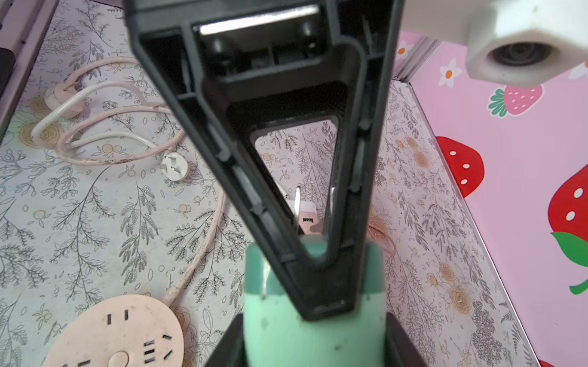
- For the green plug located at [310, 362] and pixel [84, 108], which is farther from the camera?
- That would be pixel [84, 108].
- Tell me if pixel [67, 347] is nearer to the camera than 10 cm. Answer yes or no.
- No
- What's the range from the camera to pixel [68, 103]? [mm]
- Around 290 mm.
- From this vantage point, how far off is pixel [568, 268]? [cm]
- 44.1 cm.
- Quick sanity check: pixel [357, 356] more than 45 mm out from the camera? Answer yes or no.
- Yes
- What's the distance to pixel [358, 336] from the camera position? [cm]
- Depth: 8.0 cm.
